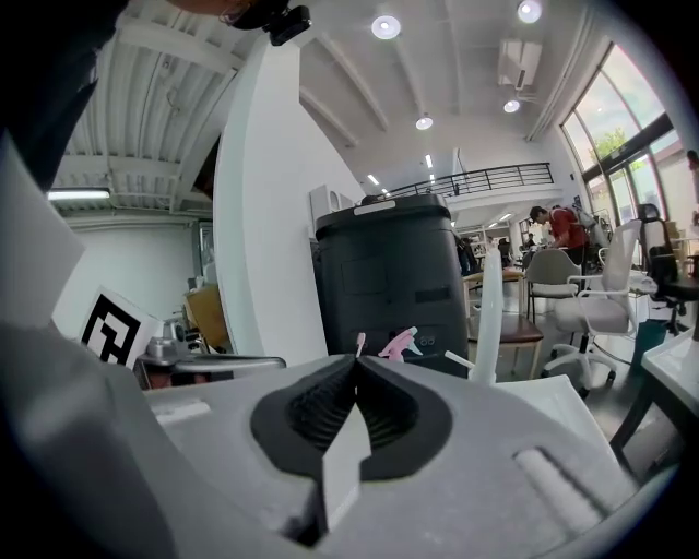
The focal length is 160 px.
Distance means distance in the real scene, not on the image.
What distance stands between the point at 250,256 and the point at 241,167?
0.835 ft

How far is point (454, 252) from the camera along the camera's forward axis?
524 millimetres

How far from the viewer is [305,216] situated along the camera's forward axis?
1.849 ft

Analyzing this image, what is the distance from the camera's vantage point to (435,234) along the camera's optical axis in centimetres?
51.0

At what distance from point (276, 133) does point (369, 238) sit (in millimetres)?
509

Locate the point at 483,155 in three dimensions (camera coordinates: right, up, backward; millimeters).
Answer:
(4322, 3969, -3823)

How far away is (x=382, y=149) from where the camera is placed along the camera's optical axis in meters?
4.889

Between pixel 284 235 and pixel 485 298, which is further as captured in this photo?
pixel 284 235

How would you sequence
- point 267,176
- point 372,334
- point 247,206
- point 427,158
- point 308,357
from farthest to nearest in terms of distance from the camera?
point 427,158, point 372,334, point 308,357, point 267,176, point 247,206

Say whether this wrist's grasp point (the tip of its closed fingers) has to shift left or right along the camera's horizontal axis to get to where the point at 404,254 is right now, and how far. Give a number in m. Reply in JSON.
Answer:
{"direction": "right", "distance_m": 0.182}

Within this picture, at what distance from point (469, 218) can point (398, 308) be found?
20.521 ft

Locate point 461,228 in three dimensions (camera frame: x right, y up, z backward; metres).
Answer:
(4.039, 1.753, -5.304)

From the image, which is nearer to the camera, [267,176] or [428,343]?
[267,176]

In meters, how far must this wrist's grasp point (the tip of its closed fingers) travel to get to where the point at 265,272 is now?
0.381

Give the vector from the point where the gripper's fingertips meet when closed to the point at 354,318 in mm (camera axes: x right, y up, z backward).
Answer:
(18, -101, -488)

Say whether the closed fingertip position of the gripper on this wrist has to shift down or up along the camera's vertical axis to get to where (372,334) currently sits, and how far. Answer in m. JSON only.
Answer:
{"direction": "down", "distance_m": 0.157}

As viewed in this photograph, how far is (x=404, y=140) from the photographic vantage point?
4439 millimetres

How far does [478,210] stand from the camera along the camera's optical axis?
436.3cm

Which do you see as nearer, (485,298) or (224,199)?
(485,298)

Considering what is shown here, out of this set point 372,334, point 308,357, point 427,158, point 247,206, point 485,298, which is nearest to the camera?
point 485,298

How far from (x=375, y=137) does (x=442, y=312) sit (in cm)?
635.8

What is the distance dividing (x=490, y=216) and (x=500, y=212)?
1.238 ft

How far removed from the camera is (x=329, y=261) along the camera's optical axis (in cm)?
62.7

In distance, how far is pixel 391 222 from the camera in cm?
53.0

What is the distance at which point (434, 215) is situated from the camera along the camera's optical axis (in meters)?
0.505

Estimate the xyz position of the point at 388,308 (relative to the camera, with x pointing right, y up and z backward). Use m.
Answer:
(0.125, -0.109, -0.549)

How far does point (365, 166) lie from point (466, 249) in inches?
188.52
